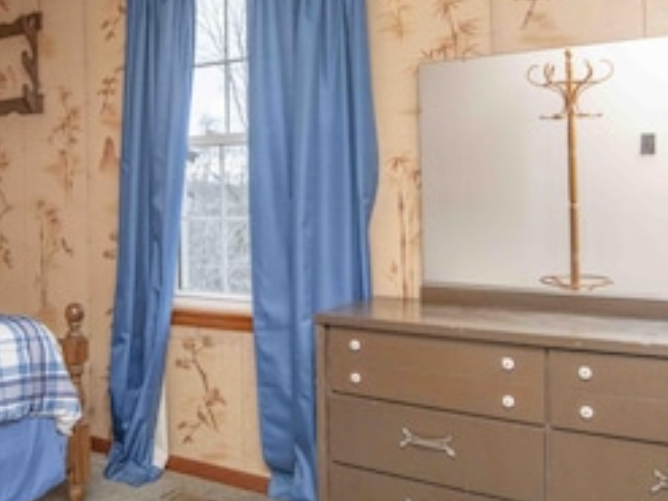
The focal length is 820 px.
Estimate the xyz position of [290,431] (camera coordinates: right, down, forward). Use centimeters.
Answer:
(-18, 68, 320)

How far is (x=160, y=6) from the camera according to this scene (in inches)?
134

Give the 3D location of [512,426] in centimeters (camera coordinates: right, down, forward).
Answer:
(45, 47, 244)

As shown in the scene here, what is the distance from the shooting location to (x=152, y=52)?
3423mm

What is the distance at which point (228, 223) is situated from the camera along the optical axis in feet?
11.8

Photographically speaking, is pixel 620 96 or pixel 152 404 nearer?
pixel 620 96

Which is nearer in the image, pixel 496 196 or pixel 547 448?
pixel 547 448

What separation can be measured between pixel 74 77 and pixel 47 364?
154 centimetres

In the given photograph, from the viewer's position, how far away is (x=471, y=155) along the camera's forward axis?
2.94 metres

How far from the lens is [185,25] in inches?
132

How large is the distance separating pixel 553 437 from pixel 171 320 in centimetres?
171

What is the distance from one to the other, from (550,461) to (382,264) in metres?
0.96

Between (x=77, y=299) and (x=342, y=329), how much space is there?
172 cm

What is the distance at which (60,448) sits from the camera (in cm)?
290

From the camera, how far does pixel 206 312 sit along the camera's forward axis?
11.5 feet

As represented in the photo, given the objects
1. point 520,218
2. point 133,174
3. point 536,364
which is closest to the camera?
point 536,364

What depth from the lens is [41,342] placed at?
284 cm

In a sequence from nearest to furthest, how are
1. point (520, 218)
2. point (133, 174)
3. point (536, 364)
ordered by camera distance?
point (536, 364) → point (520, 218) → point (133, 174)

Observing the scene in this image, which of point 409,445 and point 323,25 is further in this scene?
point 323,25

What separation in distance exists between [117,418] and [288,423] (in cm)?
85

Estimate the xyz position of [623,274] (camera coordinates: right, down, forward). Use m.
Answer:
(0.84, 0.06, 2.78)

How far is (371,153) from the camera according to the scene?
307cm

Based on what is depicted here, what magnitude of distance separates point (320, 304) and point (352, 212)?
14.3 inches
